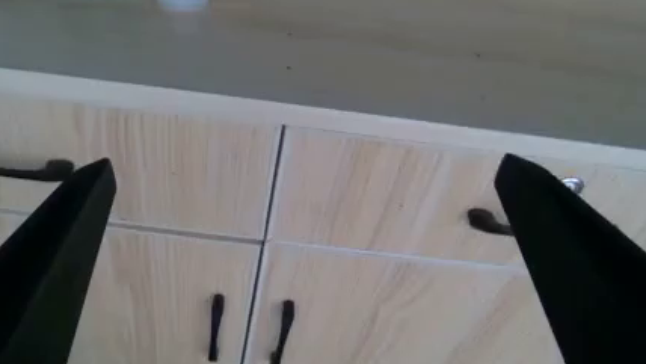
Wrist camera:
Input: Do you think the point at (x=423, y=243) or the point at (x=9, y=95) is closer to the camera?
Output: The point at (x=9, y=95).
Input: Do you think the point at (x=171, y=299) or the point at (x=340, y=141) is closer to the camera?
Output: The point at (x=340, y=141).
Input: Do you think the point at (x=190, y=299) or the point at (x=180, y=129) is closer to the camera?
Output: The point at (x=180, y=129).
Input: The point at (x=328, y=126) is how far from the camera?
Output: 353 millimeters.
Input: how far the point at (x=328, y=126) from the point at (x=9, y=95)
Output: 215 millimeters.
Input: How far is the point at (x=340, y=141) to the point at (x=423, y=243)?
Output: 154 millimeters.
